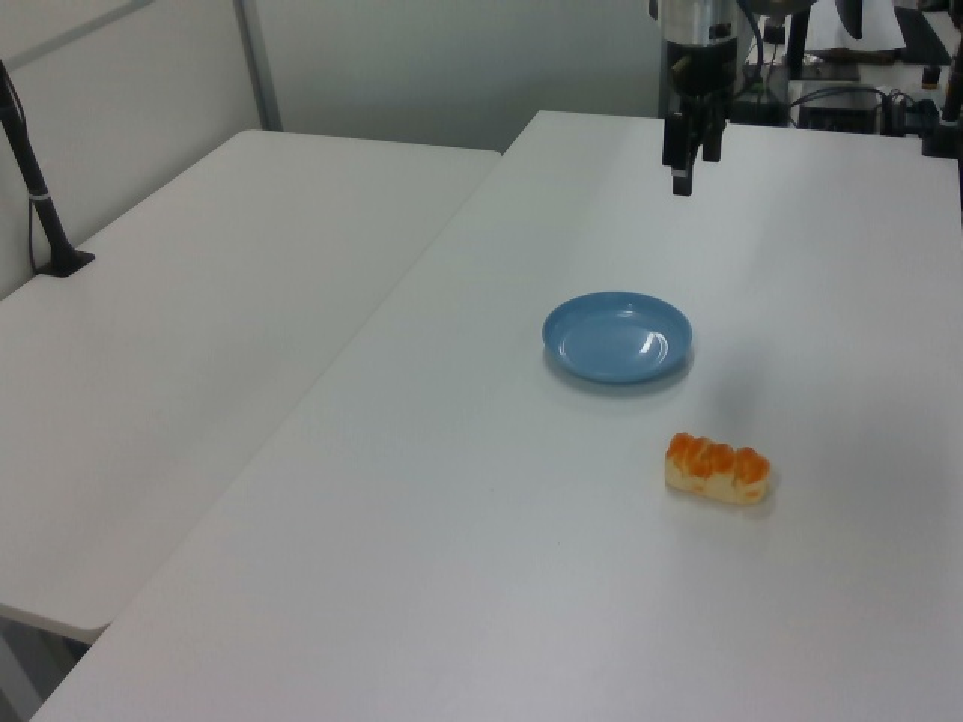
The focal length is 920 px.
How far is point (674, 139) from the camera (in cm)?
99.9
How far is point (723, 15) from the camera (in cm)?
93.7
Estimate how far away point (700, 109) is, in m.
1.011
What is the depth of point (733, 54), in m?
0.982
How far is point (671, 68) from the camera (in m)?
0.997
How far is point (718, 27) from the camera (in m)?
0.942
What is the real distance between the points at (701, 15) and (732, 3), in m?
0.032
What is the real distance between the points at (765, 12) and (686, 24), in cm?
11.1
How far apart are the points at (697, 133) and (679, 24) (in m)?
0.127
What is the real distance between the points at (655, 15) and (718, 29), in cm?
10.3
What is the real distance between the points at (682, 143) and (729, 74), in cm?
8.7
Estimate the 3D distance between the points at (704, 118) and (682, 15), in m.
0.120
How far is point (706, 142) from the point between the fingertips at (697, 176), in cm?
5.0
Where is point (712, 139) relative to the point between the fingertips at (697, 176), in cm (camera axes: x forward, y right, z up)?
1.0, 2.1, 4.7
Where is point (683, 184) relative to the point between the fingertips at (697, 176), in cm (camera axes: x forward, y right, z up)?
-4.9, -2.7, -1.8
